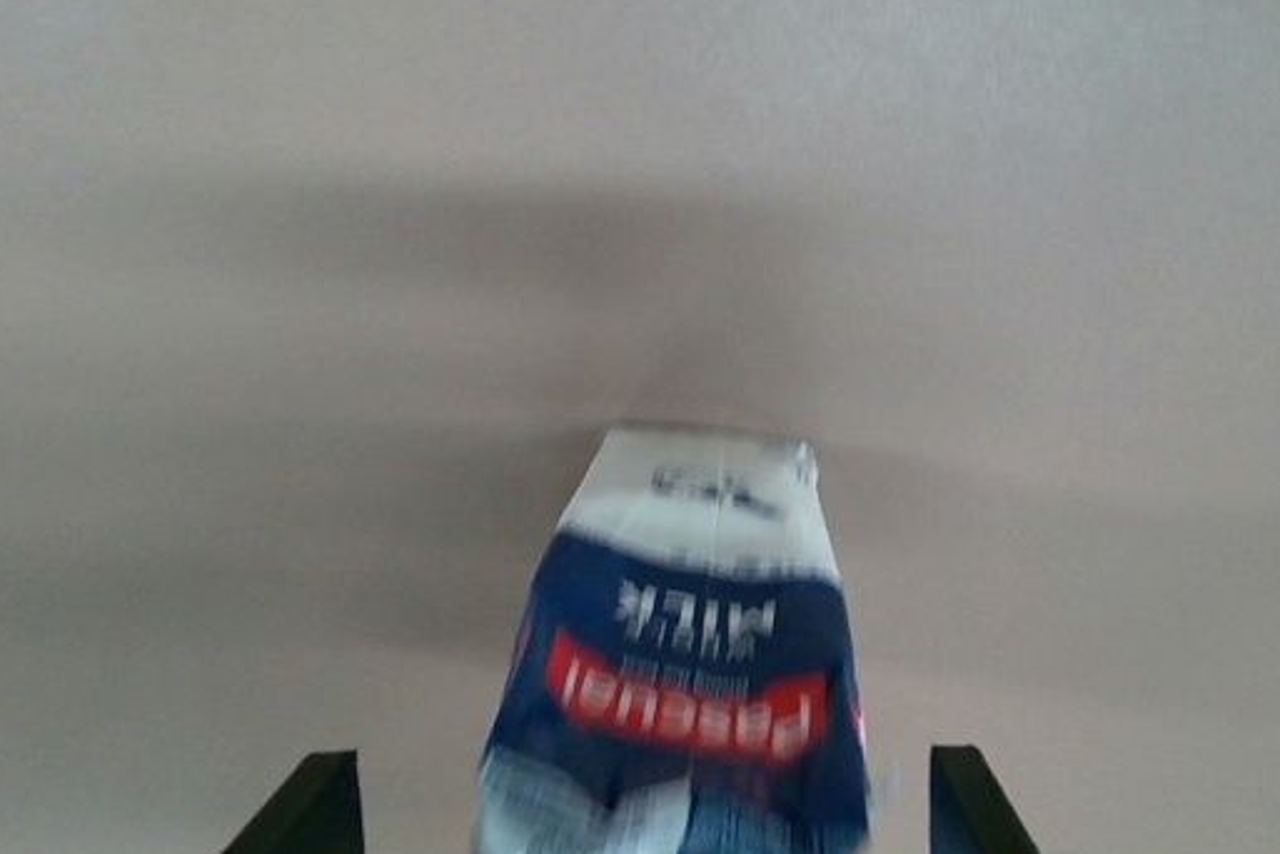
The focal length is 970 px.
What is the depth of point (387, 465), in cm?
34.0
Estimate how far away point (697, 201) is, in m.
0.31
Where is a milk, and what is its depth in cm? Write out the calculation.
Location: (682, 755)
Endpoints: (503, 701), (865, 773)
Apparent size = sqrt((865 - 503)^2 + (773 - 701)^2) = 369 px
Physical size: about 6.6 cm
Distance = focal length * physical size / apparent size = 970 * 6.6 / 369 = 17.3 cm
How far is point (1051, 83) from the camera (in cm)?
29.6
